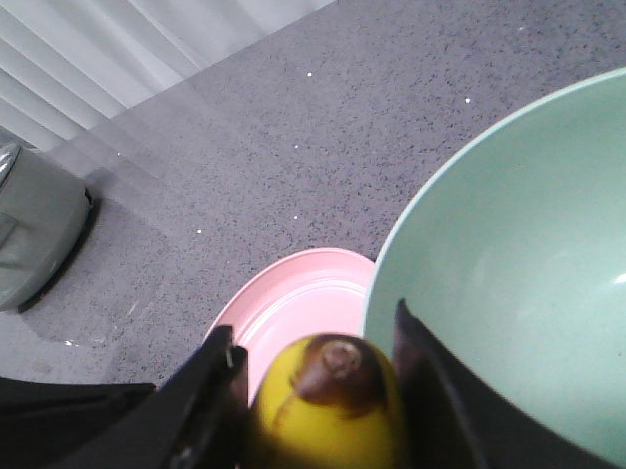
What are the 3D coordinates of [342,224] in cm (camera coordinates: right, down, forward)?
(2.4, -0.8, 40.8)

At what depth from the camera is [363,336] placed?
8.28 inches

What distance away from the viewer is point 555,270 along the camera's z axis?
9.82 inches

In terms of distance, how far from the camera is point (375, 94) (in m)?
0.476

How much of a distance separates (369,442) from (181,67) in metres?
0.857

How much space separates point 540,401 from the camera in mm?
233

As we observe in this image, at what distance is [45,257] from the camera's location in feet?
2.344

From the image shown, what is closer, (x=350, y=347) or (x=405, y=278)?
(x=350, y=347)

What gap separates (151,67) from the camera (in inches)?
34.24

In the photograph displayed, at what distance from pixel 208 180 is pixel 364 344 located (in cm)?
53.5

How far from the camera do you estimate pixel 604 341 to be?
233 mm

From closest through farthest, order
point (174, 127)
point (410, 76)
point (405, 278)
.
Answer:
point (405, 278)
point (410, 76)
point (174, 127)

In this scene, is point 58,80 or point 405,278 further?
point 58,80

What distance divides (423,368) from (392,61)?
0.448 meters

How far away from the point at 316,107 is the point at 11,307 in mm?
555

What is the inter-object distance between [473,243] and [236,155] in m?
0.402

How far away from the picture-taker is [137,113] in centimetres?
94.3

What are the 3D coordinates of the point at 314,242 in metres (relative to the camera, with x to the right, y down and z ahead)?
(0.001, 0.007, 0.419)

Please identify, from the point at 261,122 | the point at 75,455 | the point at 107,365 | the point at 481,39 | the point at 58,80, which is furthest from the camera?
the point at 58,80

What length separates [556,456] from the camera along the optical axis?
0.211 ft

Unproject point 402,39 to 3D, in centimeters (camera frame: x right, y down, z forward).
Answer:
(9.0, -19.7, 49.8)

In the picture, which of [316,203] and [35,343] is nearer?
[316,203]

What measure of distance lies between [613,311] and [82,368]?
0.525m
